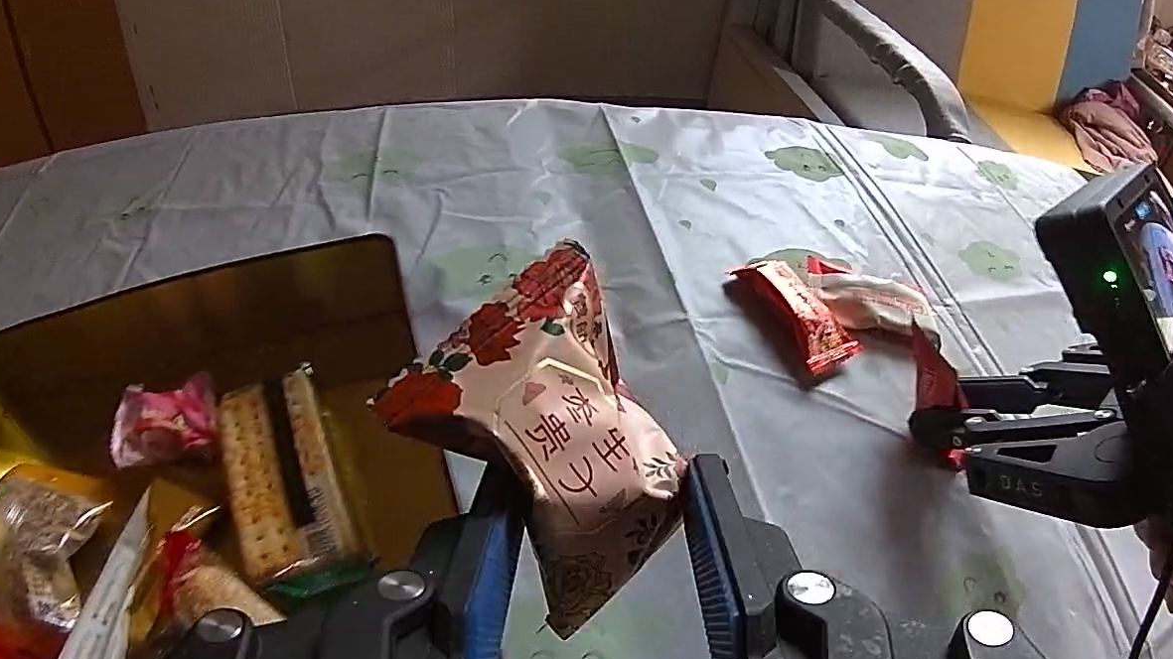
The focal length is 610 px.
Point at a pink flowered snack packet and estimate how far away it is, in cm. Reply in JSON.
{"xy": [547, 412], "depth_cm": 10.9}
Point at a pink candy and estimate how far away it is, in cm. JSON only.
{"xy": [165, 422], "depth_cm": 21.2}
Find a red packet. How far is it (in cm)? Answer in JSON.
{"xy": [930, 382], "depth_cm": 25.7}
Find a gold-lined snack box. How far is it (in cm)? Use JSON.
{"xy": [190, 303], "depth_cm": 24.5}
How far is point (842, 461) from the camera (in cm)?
26.3
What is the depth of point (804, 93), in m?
1.016
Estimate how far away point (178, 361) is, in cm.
26.1
